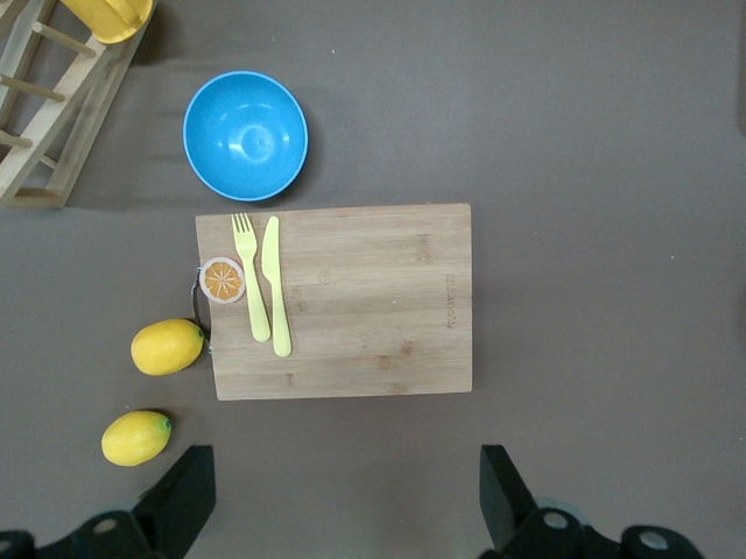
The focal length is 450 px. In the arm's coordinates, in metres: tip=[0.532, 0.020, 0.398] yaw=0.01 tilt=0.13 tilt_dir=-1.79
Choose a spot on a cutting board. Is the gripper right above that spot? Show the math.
Cutting board: at (377, 278)
Where the gripper would land: (377, 265)
Gap right in the image ~ -0.001 m
Gap up in the image ~ -0.017 m
Image right, in the arm's axes = (cos(yaw), sin(yaw)) = (cos(0.01), sin(0.01)) = (1.000, 0.010)
Image up, in the arm's axes = (-sin(yaw), cos(yaw)) = (-0.010, 1.000)
Move = gap right * image right + gap up * image up = -0.001 * (1.000, 0.010) + (-0.017) * (-0.010, 1.000) = (-0.001, -0.017) m
Target = tip + move = (0.532, 0.020) + (-0.001, -0.017) = (0.531, 0.003) m
Length of the move = sqrt((-0.001)**2 + (-0.017)**2) = 0.017 m
Lined up (within 0.02 m)? 0.017 < 0.02, so yes
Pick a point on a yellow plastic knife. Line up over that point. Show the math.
Yellow plastic knife: at (271, 245)
Where the gripper would land: (377, 265)
Gap right in the image ~ -0.128 m
Gap up in the image ~ 0.027 m
Image right, in the arm's axes = (cos(yaw), sin(yaw)) = (cos(0.01), sin(0.01)) = (1.000, 0.010)
Image up, in the arm's axes = (-sin(yaw), cos(yaw)) = (-0.010, 1.000)
Move = gap right * image right + gap up * image up = -0.128 * (1.000, 0.010) + 0.027 * (-0.010, 1.000) = (-0.128, 0.026) m
Target = tip + move = (0.532, 0.020) + (-0.128, 0.026) = (0.404, 0.046) m
Length of the move = sqrt((-0.128)**2 + 0.026**2) = 0.131 m
Lined up before the move (within 0.02 m)? 0.131 >= 0.02, so no
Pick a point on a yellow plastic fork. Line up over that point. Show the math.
Yellow plastic fork: at (245, 238)
Where the gripper would land: (377, 265)
Gap right in the image ~ -0.158 m
Gap up in the image ~ 0.036 m
Image right, in the arm's axes = (cos(yaw), sin(yaw)) = (cos(0.01), sin(0.01)) = (1.000, 0.010)
Image up, in the arm's axes = (-sin(yaw), cos(yaw)) = (-0.010, 1.000)
Move = gap right * image right + gap up * image up = -0.158 * (1.000, 0.010) + 0.036 * (-0.010, 1.000) = (-0.158, 0.034) m
Target = tip + move = (0.532, 0.020) + (-0.158, 0.034) = (0.374, 0.054) m
Length of the move = sqrt((-0.158)**2 + 0.034**2) = 0.162 m
Lined up before the move (within 0.02 m)? 0.162 >= 0.02, so no
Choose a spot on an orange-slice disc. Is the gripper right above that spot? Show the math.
Orange-slice disc: at (222, 276)
Where the gripper would land: (377, 265)
Gap right in the image ~ -0.190 m
Gap up in the image ~ -0.011 m
Image right, in the arm's axes = (cos(yaw), sin(yaw)) = (cos(0.01), sin(0.01)) = (1.000, 0.010)
Image up, in the arm's axes = (-sin(yaw), cos(yaw)) = (-0.010, 1.000)
Move = gap right * image right + gap up * image up = -0.190 * (1.000, 0.010) + (-0.011) * (-0.010, 1.000) = (-0.190, -0.013) m
Target = tip + move = (0.532, 0.020) + (-0.190, -0.013) = (0.342, 0.007) m
Length of the move = sqrt((-0.190)**2 + (-0.013)**2) = 0.190 m
Lined up (within 0.02 m)? 0.190 >= 0.02, so no
